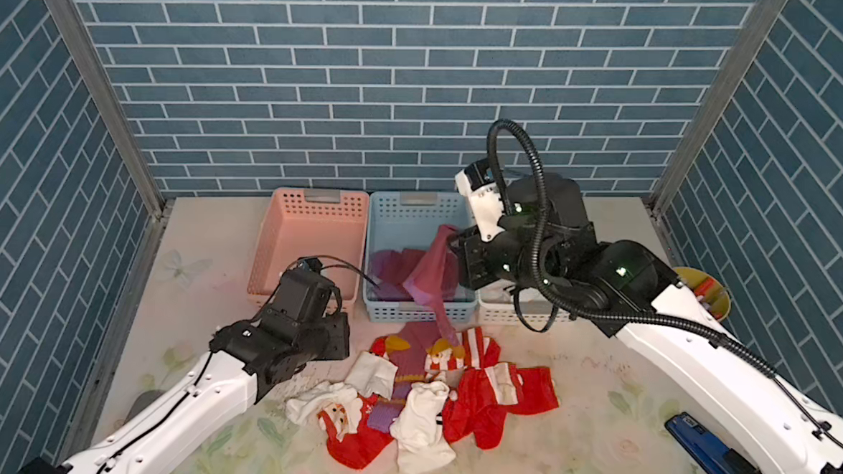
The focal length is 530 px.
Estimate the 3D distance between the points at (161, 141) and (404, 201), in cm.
53.7
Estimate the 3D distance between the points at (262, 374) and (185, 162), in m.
0.78
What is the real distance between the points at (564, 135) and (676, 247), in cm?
38.5
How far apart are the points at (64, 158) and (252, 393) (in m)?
0.64
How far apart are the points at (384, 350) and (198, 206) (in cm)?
59.3
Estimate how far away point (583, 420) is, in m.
0.91
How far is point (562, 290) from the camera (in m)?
0.51
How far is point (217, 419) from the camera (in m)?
0.52
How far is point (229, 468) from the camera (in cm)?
85.8
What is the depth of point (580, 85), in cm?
103.5
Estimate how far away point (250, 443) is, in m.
0.88
